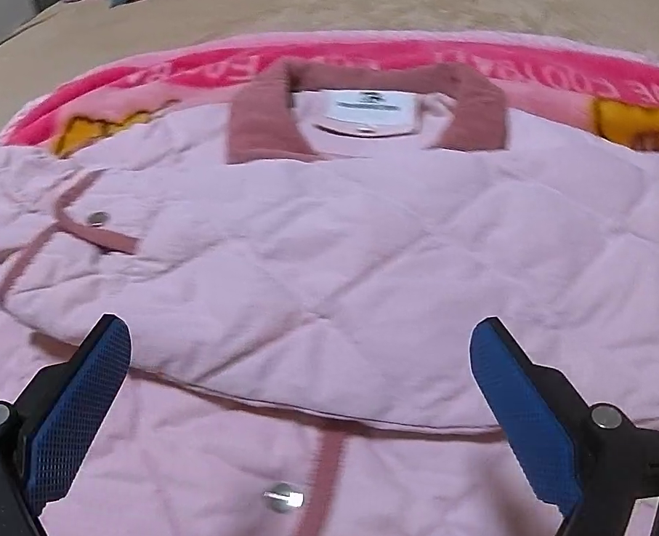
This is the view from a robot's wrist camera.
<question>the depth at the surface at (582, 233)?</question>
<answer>22.0 centimeters from the camera.</answer>
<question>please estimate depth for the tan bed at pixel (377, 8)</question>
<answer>Its depth is about 65.7 centimeters.</answer>
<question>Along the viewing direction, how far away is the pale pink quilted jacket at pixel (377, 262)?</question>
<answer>Roughly 22.1 centimeters.</answer>
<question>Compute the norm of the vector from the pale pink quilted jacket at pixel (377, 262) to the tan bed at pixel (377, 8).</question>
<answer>Somewhere around 61.4 centimeters.</answer>
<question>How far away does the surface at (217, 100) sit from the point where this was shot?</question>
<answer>Depth: 45.4 centimeters.</answer>
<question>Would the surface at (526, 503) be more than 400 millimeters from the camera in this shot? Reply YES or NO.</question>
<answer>NO</answer>
